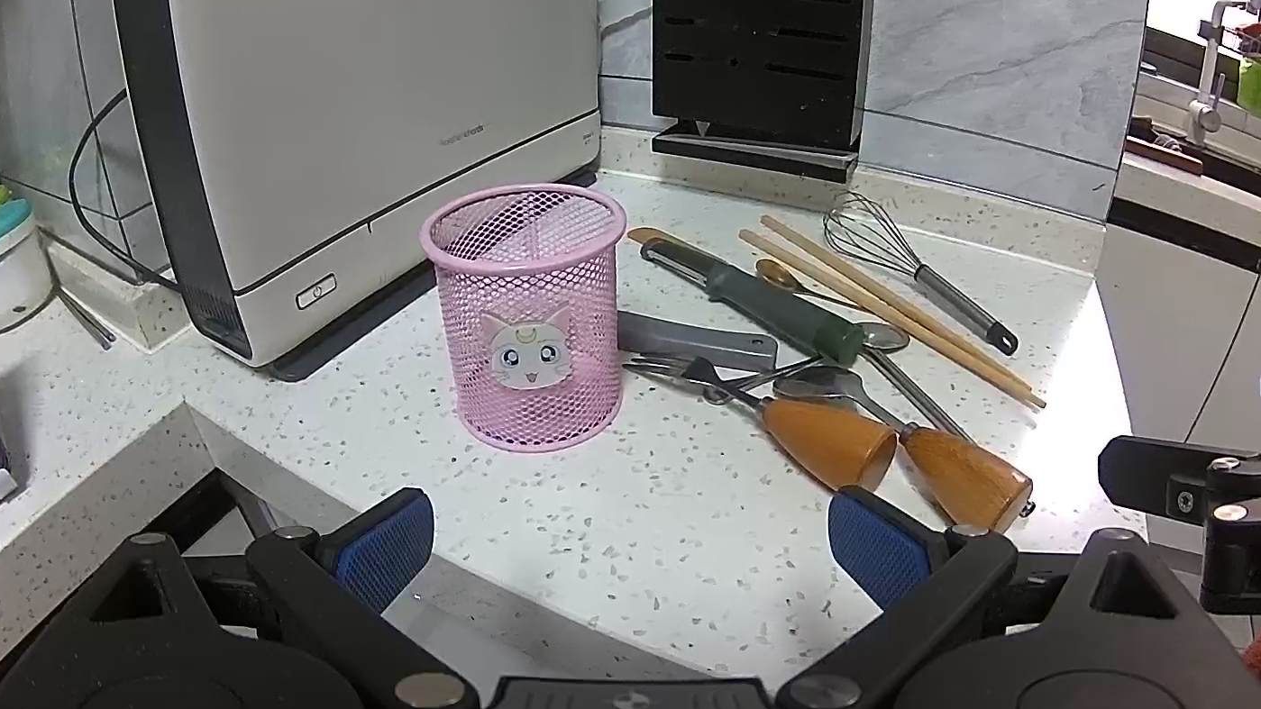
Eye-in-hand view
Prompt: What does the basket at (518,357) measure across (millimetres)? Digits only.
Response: 75

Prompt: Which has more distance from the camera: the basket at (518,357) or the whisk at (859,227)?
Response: whisk

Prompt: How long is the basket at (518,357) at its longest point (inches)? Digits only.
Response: 5.0

